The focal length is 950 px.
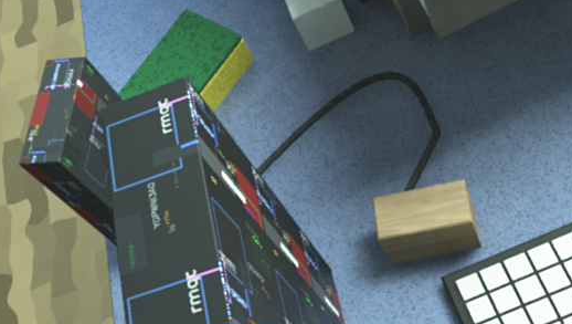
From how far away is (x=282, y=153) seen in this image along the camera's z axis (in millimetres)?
842

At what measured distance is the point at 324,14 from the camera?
33.47 inches

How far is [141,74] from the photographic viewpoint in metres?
0.89

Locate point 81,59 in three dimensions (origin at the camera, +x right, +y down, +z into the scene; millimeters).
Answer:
(-160, -80, 732)

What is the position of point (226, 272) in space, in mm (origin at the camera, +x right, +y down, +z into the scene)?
(-29, 55, 473)

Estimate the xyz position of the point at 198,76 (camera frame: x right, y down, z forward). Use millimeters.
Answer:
(-80, -77, 863)

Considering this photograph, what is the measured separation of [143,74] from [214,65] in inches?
2.87

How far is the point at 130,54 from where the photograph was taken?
3.135 feet

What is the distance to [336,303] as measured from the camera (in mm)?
748

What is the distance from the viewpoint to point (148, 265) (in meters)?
0.48

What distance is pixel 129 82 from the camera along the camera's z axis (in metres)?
0.89

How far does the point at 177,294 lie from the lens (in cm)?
46.6

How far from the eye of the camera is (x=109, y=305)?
1795 mm
